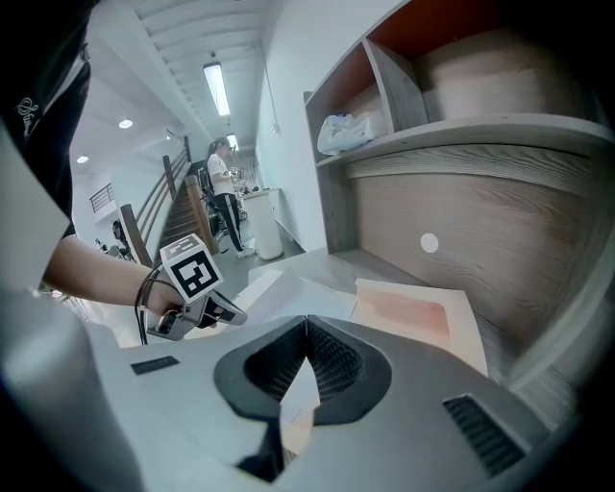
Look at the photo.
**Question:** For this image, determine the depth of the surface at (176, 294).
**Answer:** 15.6 centimeters.

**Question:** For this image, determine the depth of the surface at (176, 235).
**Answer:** 238.6 centimeters.

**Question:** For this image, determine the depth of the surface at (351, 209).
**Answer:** 54.1 centimeters.

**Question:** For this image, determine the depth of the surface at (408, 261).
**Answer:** 36.8 centimeters.

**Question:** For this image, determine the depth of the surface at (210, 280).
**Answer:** 18.5 centimeters.

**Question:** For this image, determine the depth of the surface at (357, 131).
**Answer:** 23.4 centimeters.

